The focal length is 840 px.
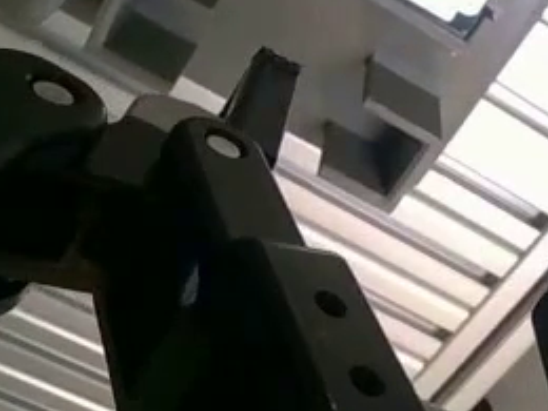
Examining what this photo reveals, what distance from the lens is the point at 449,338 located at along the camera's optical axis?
0.407m

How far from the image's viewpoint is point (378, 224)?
377mm

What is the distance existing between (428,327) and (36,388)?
0.207m

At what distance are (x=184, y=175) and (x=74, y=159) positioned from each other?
0.042ft

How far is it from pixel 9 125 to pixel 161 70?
0.217m

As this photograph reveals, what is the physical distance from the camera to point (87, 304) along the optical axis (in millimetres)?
426

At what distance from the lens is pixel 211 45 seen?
0.335m

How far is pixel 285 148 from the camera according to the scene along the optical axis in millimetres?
360

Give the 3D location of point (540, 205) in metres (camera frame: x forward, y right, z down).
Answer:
(0.360, 0.119, 0.000)

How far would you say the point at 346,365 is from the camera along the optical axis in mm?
77

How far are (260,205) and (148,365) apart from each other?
0.022m

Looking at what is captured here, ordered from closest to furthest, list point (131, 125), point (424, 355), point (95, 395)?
point (131, 125) → point (424, 355) → point (95, 395)

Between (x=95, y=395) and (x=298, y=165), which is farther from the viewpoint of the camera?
(x=95, y=395)

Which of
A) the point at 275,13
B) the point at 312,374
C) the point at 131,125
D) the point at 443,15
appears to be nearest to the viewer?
the point at 312,374

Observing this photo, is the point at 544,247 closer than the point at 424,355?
Yes

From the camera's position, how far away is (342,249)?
385 millimetres

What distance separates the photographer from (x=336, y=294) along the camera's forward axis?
87mm

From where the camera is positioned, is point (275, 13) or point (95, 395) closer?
point (275, 13)

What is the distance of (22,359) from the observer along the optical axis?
1.468 feet

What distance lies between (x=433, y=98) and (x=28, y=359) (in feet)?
0.828

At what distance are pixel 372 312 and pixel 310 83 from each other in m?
0.258

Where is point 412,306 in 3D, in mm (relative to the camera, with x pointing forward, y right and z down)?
(398, 67, 49)

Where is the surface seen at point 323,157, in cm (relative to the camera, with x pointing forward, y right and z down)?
(32.1, 1.9, -1.9)
